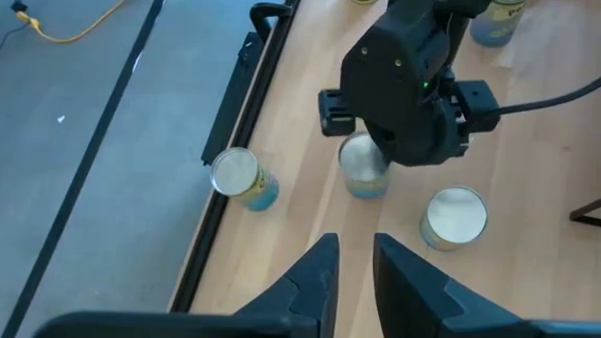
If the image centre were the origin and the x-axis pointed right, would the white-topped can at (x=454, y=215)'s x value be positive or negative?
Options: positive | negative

positive

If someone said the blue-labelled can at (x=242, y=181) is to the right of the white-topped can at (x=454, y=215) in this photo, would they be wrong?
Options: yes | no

yes

